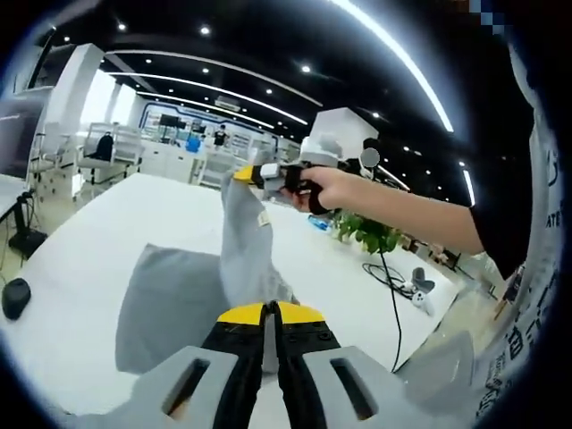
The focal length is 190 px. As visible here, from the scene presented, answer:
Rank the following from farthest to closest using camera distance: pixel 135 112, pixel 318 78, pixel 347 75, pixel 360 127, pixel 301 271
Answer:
pixel 135 112 > pixel 360 127 > pixel 318 78 > pixel 347 75 > pixel 301 271

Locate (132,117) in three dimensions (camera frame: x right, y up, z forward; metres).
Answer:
(-5.128, 3.503, 4.497)

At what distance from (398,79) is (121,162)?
13.806ft

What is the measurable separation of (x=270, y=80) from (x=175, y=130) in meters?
3.355

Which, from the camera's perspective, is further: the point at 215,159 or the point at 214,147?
the point at 214,147

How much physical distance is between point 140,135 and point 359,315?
3088 millimetres

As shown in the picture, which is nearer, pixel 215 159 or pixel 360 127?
pixel 215 159

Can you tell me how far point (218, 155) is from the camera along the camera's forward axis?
8.826 ft

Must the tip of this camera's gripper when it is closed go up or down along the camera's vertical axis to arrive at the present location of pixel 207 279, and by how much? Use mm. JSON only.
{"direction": "down", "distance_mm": 91}

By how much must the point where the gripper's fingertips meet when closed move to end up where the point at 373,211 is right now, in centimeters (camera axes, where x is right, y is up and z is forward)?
(13.4, 5.8, 11.3)

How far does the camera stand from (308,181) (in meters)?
0.300

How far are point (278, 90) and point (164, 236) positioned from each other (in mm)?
4671

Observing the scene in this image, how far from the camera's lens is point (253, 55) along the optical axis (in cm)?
259.8

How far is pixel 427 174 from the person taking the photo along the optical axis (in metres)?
3.999

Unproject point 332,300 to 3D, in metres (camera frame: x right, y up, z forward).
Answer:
(0.151, -0.234, 0.477)

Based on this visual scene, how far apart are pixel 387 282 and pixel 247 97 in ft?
17.893

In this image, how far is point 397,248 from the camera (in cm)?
148.3

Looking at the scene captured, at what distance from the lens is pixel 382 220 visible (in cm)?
23.5

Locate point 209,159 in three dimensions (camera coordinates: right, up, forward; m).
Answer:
(-1.033, 0.864, 2.645)

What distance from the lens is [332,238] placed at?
1.049 metres

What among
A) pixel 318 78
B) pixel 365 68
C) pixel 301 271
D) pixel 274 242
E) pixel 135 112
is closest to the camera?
pixel 301 271

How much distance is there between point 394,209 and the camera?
22.1 centimetres

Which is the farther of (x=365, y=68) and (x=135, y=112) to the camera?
(x=135, y=112)

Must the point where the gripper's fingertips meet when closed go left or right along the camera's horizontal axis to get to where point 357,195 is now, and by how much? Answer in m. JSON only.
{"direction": "right", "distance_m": 0.113}

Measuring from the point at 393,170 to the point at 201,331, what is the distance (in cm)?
600.6

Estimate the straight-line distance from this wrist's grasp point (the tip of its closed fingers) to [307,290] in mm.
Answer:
411

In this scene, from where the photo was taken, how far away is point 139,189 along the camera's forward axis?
27.96 inches
